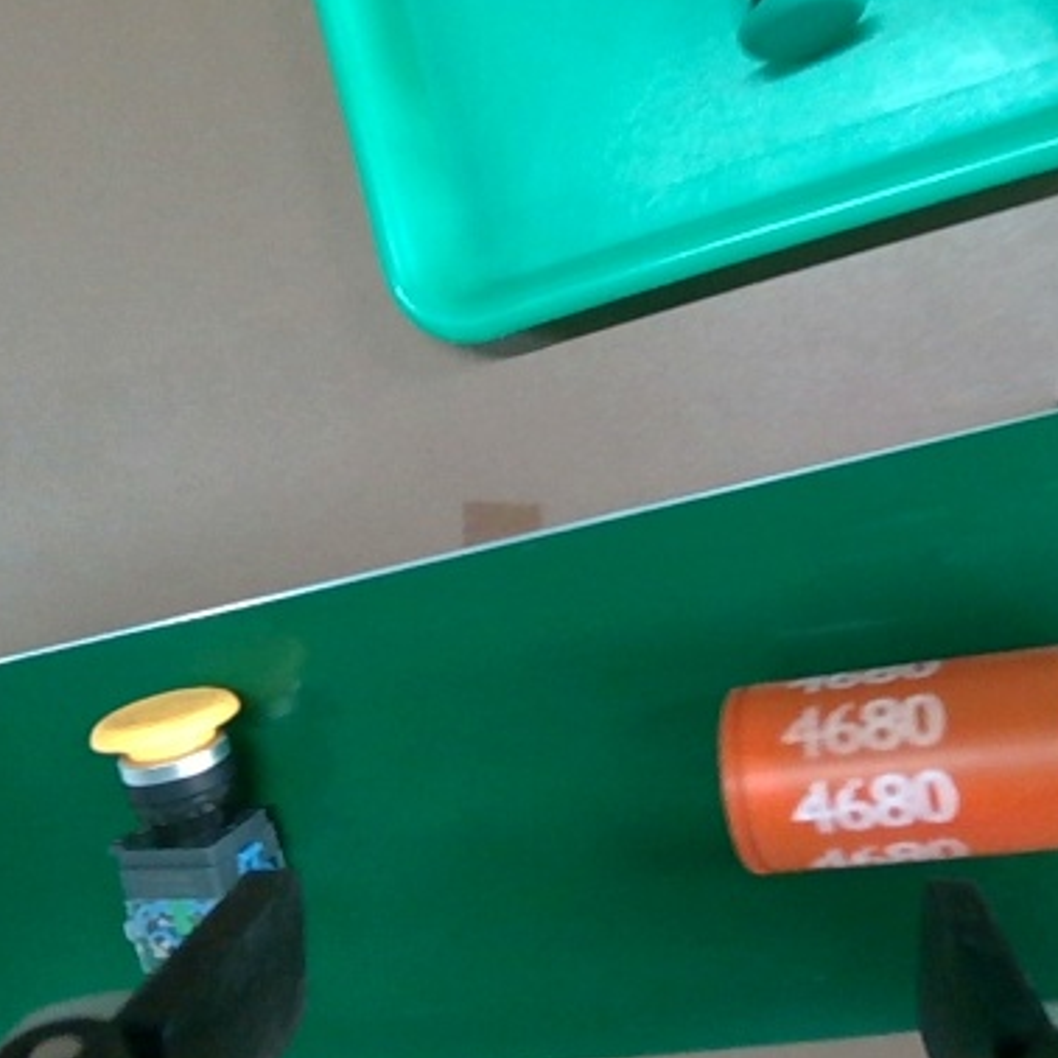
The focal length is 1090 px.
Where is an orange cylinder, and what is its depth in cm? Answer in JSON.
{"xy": [944, 759], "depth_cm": 22.6}
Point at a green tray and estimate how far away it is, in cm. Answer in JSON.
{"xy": [577, 146], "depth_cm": 35.4}
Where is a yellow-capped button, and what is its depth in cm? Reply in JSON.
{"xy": [155, 731], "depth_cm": 30.1}
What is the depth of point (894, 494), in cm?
27.0
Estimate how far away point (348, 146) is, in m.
0.373
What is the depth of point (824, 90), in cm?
33.3
